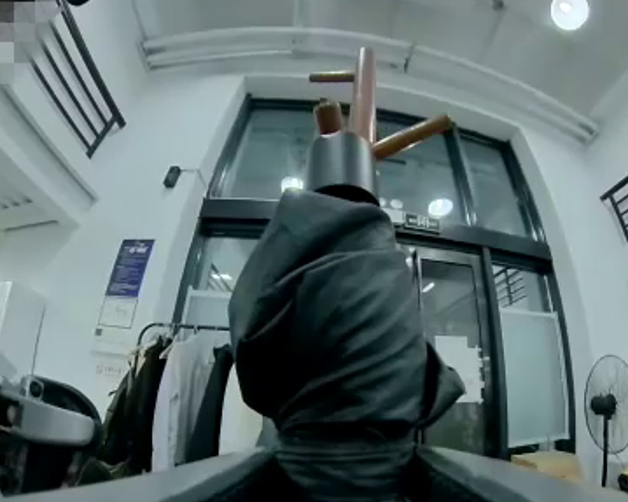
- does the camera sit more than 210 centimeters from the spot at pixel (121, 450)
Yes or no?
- no
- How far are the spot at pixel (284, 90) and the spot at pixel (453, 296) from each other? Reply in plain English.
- Close to 299 centimeters.
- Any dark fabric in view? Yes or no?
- yes
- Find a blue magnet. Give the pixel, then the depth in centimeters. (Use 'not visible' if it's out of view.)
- not visible
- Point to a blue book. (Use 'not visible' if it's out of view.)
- not visible
